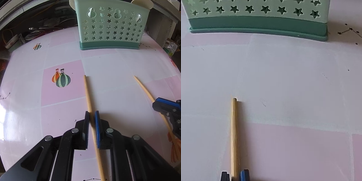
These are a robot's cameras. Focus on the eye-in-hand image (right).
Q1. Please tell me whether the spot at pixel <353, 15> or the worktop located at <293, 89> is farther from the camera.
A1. the spot at pixel <353, 15>

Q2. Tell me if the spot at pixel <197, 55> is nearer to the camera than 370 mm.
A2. yes

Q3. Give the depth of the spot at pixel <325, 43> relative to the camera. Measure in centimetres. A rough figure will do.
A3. 21 cm

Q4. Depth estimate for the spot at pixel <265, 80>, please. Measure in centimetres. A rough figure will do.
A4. 18 cm

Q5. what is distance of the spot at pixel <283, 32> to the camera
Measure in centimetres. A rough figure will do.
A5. 22 cm

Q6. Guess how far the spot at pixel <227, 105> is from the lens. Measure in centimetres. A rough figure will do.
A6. 16 cm

